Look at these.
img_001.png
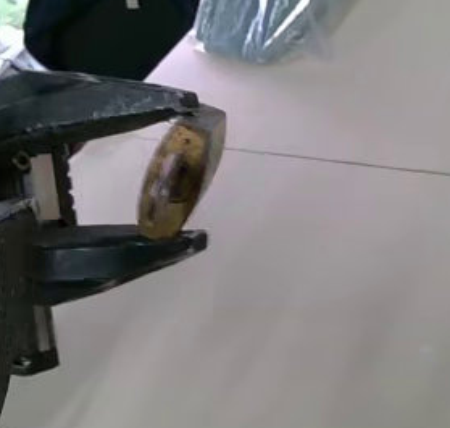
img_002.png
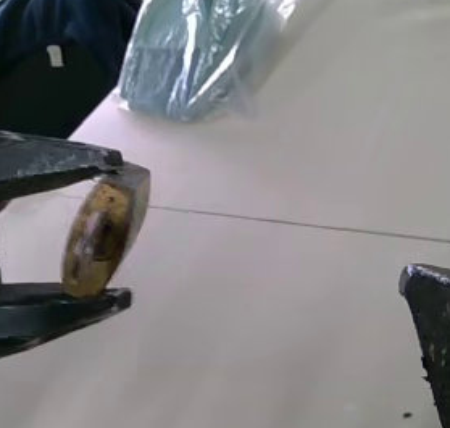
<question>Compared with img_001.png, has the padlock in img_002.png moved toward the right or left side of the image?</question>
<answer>left</answer>
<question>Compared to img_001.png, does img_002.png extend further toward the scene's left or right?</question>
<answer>right</answer>
